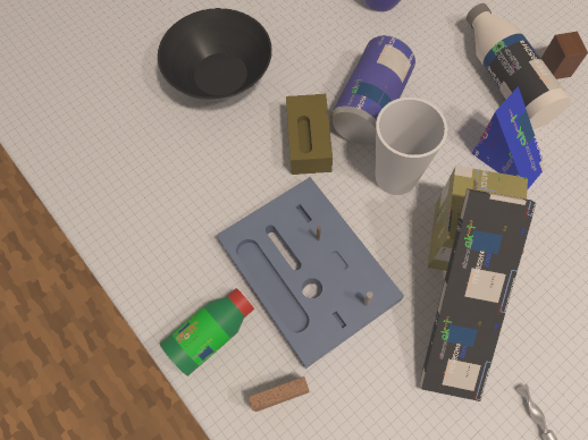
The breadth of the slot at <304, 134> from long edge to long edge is 1.5 cm.
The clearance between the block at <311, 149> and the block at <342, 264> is 1.6 cm.
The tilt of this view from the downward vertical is 24 deg.
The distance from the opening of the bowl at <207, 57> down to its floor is 4.0 cm.
